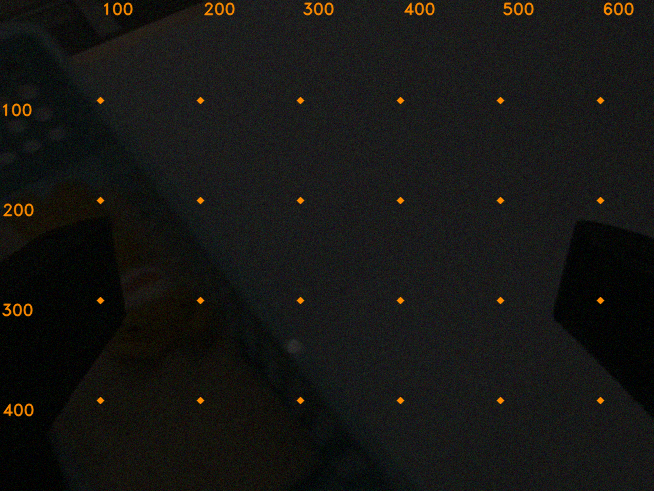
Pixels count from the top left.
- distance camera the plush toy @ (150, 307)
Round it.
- 21 cm
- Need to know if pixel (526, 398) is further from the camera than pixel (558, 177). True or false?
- false
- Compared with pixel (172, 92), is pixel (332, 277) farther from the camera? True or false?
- false
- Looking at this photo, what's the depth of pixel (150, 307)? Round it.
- 21 cm
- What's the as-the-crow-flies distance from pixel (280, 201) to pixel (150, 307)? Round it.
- 10 cm
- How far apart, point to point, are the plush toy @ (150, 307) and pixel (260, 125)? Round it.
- 14 cm
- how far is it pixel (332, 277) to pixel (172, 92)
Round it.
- 18 cm
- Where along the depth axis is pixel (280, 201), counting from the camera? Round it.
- 27 cm
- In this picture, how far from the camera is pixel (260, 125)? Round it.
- 29 cm
